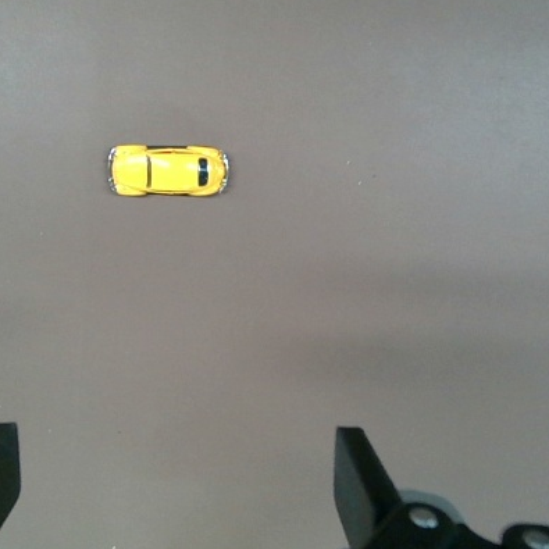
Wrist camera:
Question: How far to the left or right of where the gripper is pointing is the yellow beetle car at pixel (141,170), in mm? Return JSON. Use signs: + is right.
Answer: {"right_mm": -57}

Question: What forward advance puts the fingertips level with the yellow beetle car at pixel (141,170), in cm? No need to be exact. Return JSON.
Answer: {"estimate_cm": 35}

